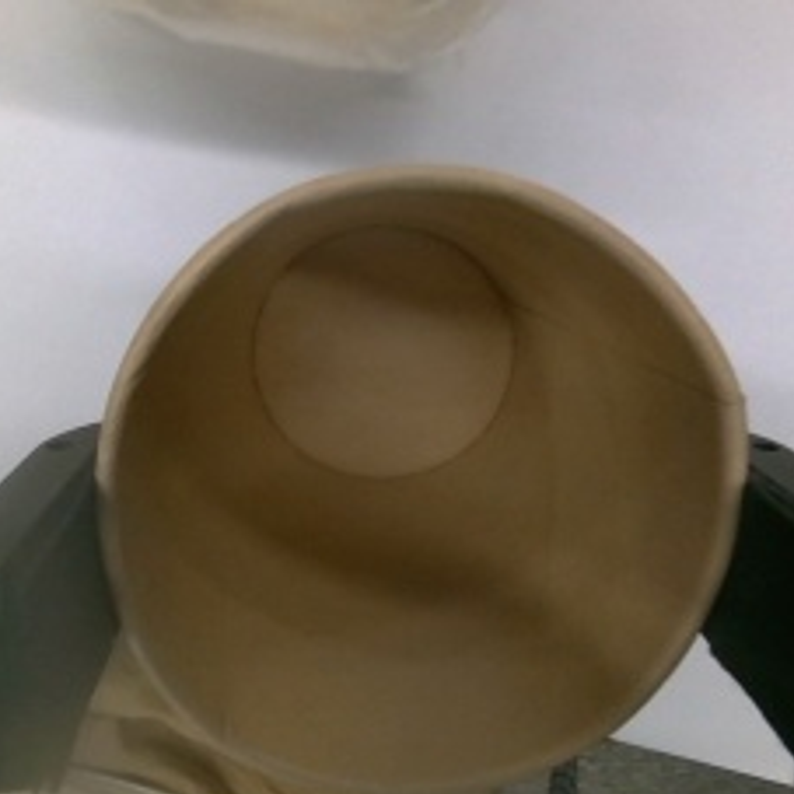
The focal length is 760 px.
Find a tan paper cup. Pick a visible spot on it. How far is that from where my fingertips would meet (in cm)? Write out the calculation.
Where the fingertips would meet: at (391, 463), depth ≈ 11.2 cm
Tan paper cup: at (421, 473), depth ≈ 15.6 cm
Forward = object depth − fingertip depth = 15.6 − 11.2 = 4.4 cm
Right of the fingertips ≈ 1.0 cm
Down from the fingertips ≈ 0.5 cm
Straight-line distance = √(forward² + right² + down²) = √(4.4² + 1.0² + 0.5²) = 4.5 cm
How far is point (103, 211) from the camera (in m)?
0.295
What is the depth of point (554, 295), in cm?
9.9
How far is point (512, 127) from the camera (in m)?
0.276
